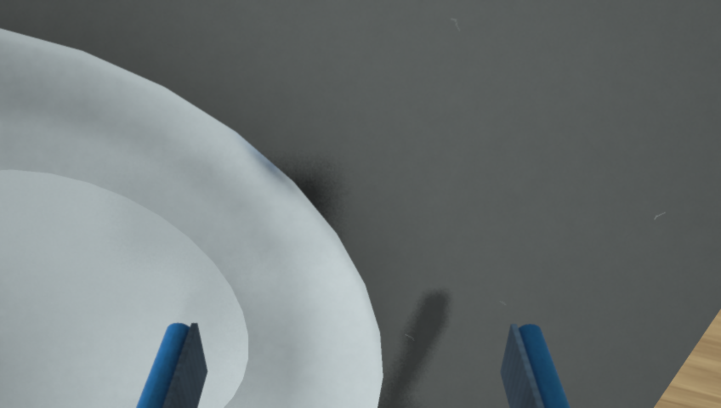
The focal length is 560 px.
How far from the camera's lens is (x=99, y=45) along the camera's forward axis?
169 mm

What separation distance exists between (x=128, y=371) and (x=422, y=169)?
0.153 meters

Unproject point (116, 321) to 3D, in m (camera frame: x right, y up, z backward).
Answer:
(-0.097, -0.047, -0.221)

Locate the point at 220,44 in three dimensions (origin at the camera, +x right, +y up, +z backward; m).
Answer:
(-0.042, 0.048, -0.169)

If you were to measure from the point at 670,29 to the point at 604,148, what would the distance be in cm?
4.0

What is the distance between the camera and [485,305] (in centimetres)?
22.0

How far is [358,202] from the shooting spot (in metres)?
0.196

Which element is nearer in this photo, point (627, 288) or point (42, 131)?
point (42, 131)

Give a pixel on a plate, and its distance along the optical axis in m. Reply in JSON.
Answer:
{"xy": [160, 250], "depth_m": 0.203}

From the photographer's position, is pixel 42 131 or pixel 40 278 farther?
pixel 40 278

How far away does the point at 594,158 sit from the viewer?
0.611 feet

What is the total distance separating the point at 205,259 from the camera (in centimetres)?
20.5

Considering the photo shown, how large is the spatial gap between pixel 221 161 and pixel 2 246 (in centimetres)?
10.1

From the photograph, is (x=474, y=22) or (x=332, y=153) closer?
(x=474, y=22)

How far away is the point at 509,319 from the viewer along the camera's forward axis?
8.78 inches

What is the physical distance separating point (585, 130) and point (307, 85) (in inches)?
3.59

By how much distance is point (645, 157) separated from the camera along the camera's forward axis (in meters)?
0.186

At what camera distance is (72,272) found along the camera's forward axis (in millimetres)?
209
